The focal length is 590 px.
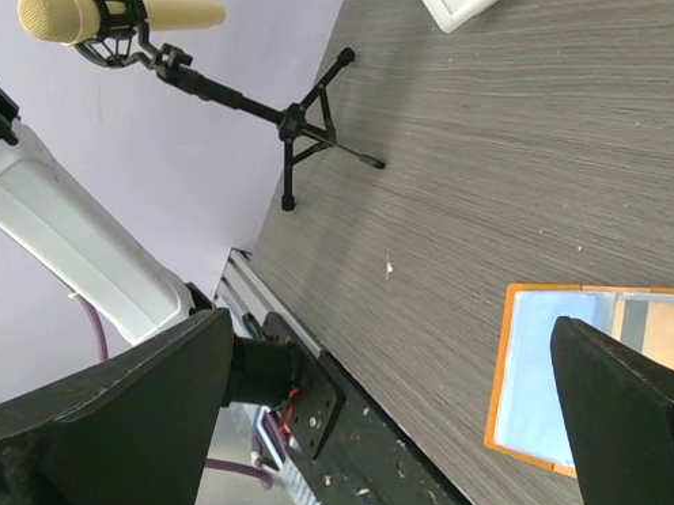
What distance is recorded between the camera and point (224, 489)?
2.237 feet

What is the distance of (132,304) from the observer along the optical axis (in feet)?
1.576

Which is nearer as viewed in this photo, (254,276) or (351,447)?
(351,447)

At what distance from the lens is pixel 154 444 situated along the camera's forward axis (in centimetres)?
10.9

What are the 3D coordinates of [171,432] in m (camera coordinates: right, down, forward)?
(-0.032, 0.035, 0.118)

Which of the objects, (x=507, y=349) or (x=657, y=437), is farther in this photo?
(x=507, y=349)

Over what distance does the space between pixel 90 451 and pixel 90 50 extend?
0.573 meters

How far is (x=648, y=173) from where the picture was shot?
1.008 ft

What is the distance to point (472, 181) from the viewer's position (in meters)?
0.439

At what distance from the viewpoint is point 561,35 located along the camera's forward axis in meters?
0.392

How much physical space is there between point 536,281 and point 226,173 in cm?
55.2

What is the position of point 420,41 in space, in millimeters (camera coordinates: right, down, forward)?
(81, -201, 555)

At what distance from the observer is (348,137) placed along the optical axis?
2.093 ft

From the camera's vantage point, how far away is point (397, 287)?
1.608 ft

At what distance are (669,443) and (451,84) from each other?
0.448 m

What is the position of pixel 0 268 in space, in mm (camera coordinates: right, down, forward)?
(-402, 19, 748)

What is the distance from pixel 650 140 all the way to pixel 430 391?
224 mm

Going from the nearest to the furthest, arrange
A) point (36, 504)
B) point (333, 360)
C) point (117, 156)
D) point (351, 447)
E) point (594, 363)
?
1. point (36, 504)
2. point (594, 363)
3. point (351, 447)
4. point (333, 360)
5. point (117, 156)

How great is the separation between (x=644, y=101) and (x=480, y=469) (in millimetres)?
243

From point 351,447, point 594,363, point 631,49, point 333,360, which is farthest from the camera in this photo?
point 333,360

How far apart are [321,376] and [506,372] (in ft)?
0.753

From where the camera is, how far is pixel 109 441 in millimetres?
93

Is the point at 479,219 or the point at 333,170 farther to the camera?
the point at 333,170
